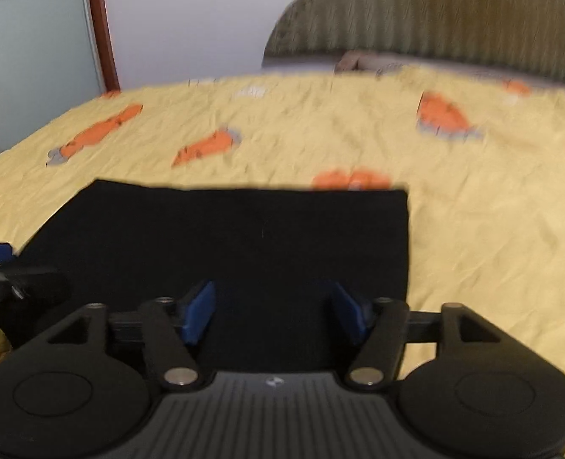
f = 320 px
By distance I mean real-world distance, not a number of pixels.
What is the Euclidean distance between the spot at (216, 93) and the spot at (320, 64)? 31.5 inches
Give the range difference of the spot at (320, 64) relative to the spot at (417, 99). 27.5 inches
At what distance from the camera does the spot at (419, 229) appear? 9.4 inches
Say the depth of the spot at (470, 63). 42.5 inches
Estimate the distance from the camera to the spot at (48, 339). 2.5 inches
Checking: how far is the spot at (216, 93) from my camera right now? 22.9 inches
Tell me the distance from the viewpoint to the spot at (379, 110). 17.6 inches
Now find how far the spot at (470, 63) is from the spot at (417, 99). 38.3 inches
